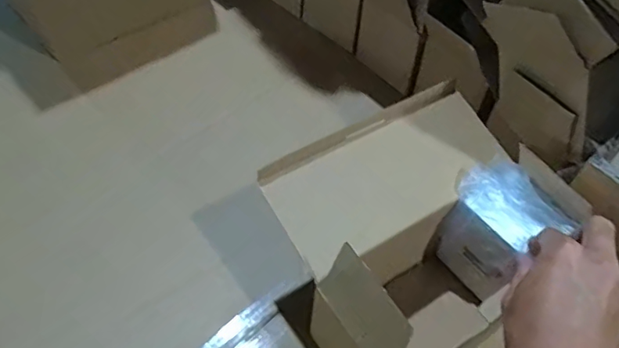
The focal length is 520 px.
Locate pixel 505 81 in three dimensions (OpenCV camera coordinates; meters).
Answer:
(0.181, -0.086, 0.470)

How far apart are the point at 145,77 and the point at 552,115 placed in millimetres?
434

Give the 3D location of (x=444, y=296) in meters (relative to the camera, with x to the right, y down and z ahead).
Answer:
(0.123, 0.112, 0.473)

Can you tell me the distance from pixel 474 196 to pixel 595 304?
13.8 centimetres

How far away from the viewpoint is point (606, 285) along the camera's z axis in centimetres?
30.6

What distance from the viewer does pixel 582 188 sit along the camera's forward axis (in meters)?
0.401

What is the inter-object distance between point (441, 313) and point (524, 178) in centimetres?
14.1

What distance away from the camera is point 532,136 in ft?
1.579

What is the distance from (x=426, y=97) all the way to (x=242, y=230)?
224 millimetres

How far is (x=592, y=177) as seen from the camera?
39.2 cm

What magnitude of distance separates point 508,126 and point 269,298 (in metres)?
0.278

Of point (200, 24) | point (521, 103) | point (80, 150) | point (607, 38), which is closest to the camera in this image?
point (607, 38)

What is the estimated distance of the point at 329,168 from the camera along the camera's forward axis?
16.92 inches

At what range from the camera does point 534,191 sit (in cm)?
42.1

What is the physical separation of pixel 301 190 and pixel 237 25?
1.007 ft

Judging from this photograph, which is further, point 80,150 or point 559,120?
point 80,150

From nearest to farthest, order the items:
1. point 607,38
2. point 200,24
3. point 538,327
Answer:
point 538,327 → point 607,38 → point 200,24

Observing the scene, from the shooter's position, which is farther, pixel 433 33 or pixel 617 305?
pixel 433 33

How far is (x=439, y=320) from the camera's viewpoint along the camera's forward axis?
0.461 metres

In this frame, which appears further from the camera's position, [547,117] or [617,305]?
[547,117]

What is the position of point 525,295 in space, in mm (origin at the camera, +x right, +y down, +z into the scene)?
(133, 75, 317)

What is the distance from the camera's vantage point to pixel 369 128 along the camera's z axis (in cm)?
43.9

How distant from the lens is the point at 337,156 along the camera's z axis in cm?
43.0
